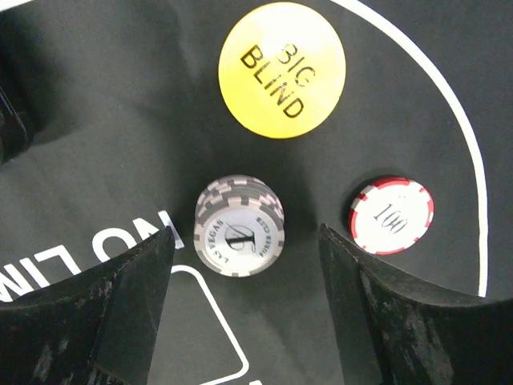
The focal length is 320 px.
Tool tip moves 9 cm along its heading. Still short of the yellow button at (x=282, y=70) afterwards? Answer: Nope
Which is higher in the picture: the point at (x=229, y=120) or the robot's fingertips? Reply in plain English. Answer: The point at (x=229, y=120) is higher in the picture.
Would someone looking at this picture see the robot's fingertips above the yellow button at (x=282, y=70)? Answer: Nope.
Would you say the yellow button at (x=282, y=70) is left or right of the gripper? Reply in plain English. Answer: The yellow button at (x=282, y=70) lies to the gripper's right.
